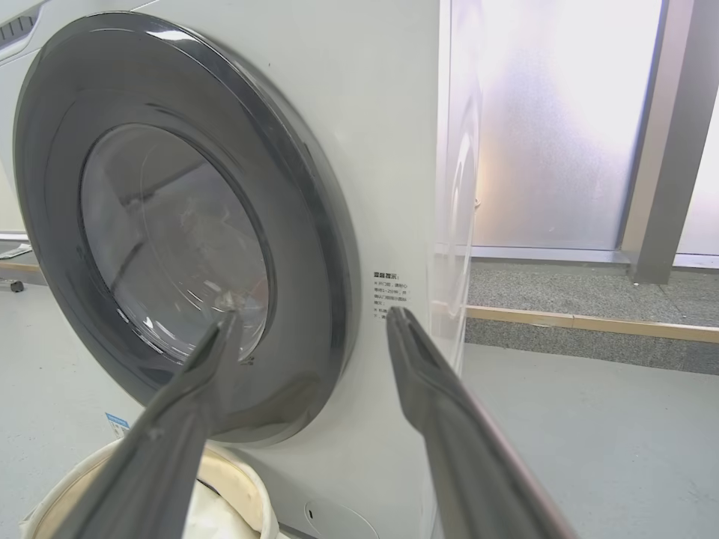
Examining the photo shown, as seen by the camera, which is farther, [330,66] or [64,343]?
[64,343]

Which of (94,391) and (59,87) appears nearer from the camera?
(59,87)

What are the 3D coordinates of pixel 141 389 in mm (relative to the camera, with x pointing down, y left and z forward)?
(167, 299, 472)

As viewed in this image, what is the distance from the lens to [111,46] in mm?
298

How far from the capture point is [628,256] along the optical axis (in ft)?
3.69

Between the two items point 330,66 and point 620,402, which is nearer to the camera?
point 330,66

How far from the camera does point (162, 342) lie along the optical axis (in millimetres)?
499

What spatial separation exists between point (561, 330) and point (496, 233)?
407mm

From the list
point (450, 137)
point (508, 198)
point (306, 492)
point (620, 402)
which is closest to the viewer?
point (450, 137)

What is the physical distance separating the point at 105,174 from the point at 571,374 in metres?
1.03

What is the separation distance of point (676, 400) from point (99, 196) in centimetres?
114.9

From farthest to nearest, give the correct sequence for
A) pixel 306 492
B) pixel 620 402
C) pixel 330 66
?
pixel 620 402, pixel 306 492, pixel 330 66

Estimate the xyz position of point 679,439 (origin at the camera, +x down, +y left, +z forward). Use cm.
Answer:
(32.3, -60.5, 73.8)

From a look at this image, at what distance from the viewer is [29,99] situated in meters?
0.36

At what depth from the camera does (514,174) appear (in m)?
1.18

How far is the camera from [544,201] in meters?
1.19

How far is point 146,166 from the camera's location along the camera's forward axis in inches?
16.38

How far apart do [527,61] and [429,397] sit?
1.21 m

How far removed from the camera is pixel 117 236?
0.48 meters

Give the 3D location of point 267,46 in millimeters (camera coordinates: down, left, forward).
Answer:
(-182, 74, 289)

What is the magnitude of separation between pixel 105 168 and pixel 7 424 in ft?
2.86

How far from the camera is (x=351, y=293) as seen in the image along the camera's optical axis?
1.062 feet

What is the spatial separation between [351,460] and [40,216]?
515 mm
